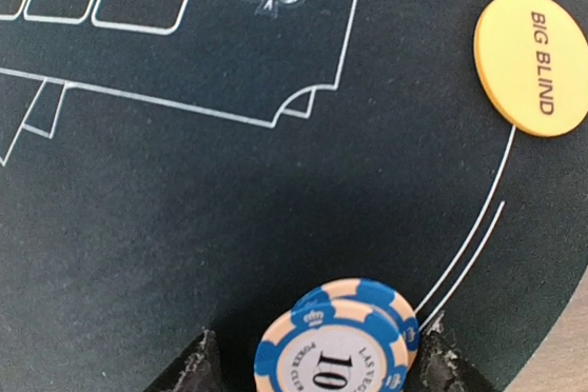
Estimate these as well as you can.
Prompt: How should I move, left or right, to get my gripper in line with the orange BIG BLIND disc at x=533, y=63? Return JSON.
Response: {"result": "right"}

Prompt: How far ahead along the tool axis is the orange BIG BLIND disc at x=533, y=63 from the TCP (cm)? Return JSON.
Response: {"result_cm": 3.6}

